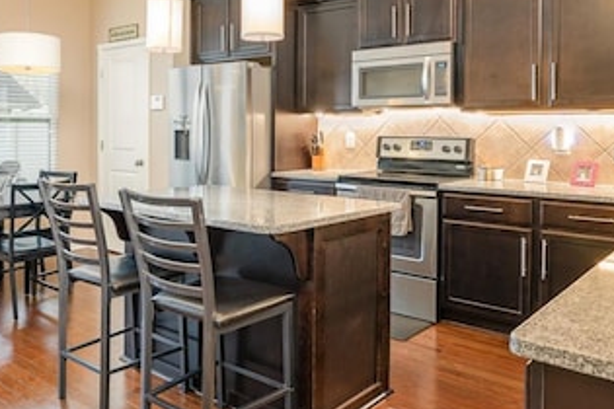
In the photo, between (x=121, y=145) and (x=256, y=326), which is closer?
(x=256, y=326)

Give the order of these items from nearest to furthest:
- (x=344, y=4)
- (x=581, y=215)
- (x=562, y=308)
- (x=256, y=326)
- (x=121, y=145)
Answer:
(x=562, y=308)
(x=256, y=326)
(x=581, y=215)
(x=344, y=4)
(x=121, y=145)

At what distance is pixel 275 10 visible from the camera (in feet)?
8.39

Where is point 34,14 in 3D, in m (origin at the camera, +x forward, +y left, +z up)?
(5.37, 2.65, 1.85)

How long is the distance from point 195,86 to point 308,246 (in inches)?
113

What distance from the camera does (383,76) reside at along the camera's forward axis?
14.2ft

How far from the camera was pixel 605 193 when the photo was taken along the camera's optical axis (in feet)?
11.4

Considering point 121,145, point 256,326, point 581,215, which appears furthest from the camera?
point 121,145

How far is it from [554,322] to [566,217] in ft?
8.52

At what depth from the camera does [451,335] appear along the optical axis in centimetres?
377

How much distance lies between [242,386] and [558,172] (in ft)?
8.49

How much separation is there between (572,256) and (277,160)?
2295 millimetres

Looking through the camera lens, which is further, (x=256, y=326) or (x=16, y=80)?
(x=16, y=80)

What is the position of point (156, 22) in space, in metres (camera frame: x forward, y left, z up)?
(2.92, 0.78, 0.94)

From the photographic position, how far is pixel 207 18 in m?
5.07

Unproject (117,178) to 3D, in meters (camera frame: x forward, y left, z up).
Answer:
(5.78, 1.92, 0.27)

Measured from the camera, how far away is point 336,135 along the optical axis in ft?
16.8

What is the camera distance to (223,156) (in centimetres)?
470

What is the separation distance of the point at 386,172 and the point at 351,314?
6.88ft

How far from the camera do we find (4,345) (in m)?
3.34

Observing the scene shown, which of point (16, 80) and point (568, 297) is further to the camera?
point (16, 80)

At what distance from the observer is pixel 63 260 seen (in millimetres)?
2684

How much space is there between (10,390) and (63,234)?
82 centimetres
